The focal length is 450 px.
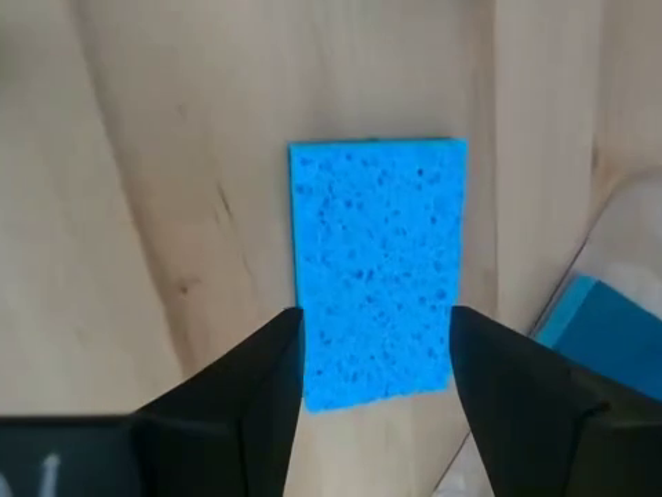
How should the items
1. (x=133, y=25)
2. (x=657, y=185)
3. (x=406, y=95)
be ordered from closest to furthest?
(x=133, y=25) < (x=406, y=95) < (x=657, y=185)

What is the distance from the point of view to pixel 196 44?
0.469 ft

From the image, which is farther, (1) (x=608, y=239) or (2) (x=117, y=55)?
(1) (x=608, y=239)

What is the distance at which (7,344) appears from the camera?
157 millimetres

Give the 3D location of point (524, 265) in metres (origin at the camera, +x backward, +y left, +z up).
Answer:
(-0.198, -0.087, -0.008)

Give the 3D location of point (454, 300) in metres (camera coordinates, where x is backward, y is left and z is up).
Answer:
(-0.175, -0.049, -0.020)

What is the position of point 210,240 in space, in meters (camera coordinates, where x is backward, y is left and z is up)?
(-0.162, 0.043, 0.003)

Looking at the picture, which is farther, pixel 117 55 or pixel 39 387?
pixel 39 387

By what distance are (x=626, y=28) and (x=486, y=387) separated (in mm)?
171

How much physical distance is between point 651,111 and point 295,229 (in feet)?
0.537

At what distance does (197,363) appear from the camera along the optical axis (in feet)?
0.576

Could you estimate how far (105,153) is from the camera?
0.146m

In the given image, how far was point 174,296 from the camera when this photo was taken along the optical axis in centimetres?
16.5

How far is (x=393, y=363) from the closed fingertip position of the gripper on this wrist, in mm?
74

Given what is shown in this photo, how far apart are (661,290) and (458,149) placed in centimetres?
14.7

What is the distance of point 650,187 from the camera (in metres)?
0.199

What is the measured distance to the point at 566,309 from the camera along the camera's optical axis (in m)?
0.199

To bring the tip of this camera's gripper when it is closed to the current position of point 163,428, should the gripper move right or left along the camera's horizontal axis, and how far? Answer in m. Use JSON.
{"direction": "left", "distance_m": 0.027}

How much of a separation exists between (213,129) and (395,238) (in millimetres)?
73

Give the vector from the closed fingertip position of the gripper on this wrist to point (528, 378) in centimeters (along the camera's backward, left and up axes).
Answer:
(4.0, -1.9, 0.0)

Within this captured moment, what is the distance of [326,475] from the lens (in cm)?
20.7

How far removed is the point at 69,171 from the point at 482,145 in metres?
0.148

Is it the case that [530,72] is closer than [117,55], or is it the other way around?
[117,55]

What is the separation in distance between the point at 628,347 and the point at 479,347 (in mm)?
167

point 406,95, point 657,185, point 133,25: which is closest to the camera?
point 133,25

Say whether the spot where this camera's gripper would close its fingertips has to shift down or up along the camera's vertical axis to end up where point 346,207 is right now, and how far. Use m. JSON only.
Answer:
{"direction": "up", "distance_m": 0.034}

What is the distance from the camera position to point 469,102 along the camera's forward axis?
0.169m
